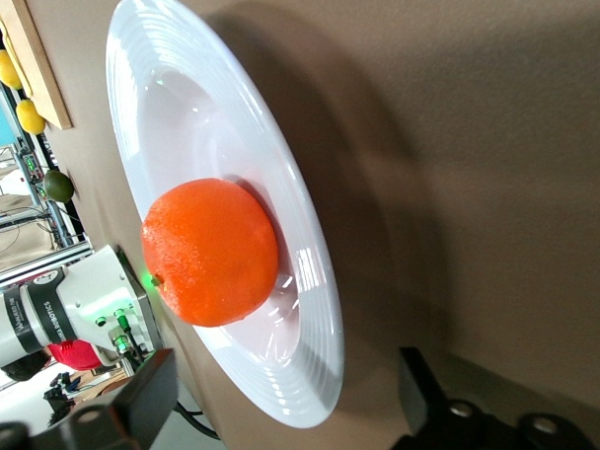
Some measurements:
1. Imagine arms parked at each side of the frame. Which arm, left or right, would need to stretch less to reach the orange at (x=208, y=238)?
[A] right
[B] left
B
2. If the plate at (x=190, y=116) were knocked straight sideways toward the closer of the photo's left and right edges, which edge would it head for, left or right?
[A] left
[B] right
A
